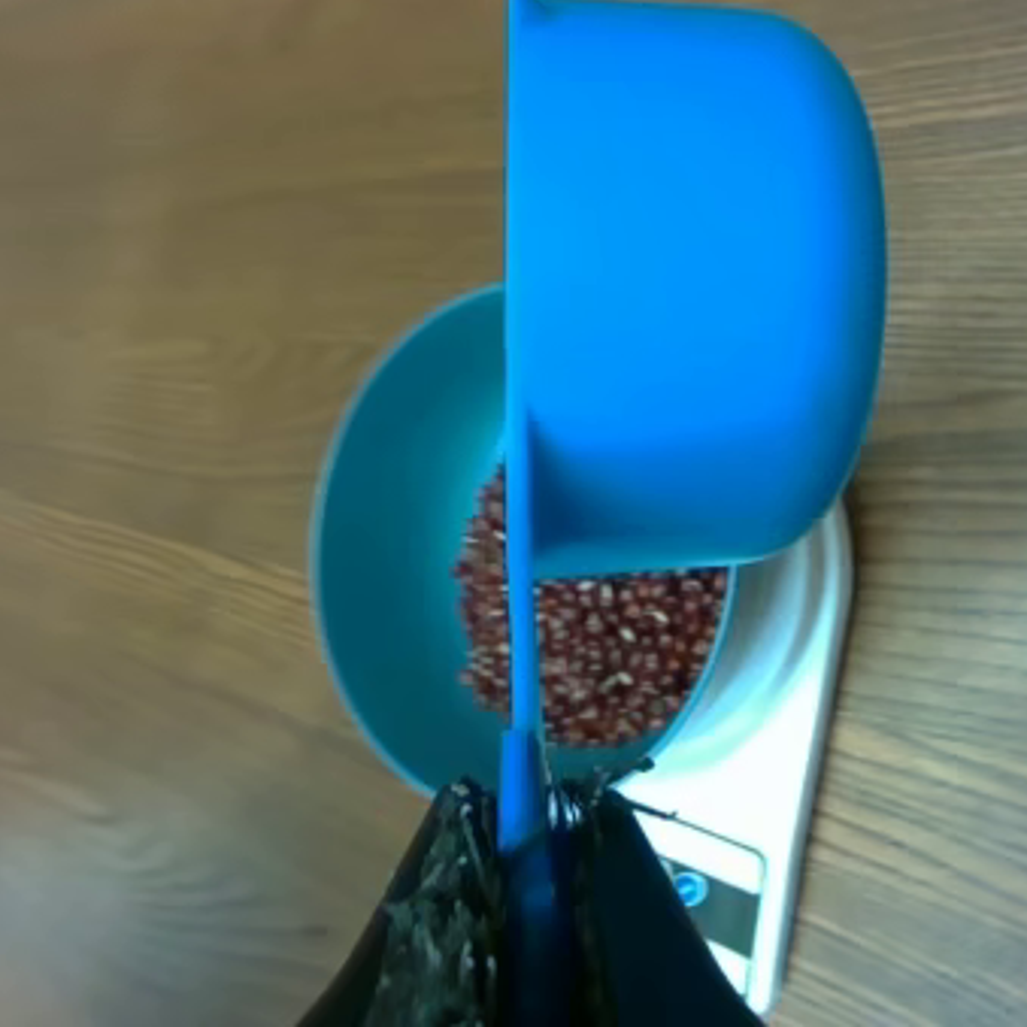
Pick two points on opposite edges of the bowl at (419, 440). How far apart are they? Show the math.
Physical size ~ 15.0 cm
Opposite edges: (405, 338), (408, 780)
Apparent size = sqrt((408 - 405)**2 + (780 - 338)**2) = 442 px
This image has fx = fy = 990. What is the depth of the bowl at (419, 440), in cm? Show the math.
Depth = focal length * physical size / apparent size = 990 * 15.0 / 442 = 33.6 cm
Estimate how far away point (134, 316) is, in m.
0.631
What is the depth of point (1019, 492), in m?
0.320
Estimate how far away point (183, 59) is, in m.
0.639
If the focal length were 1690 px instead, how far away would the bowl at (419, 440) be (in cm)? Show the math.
Depth = focal length * physical size / apparent size = 1690 * 15.0 / 442 = 57.4 cm
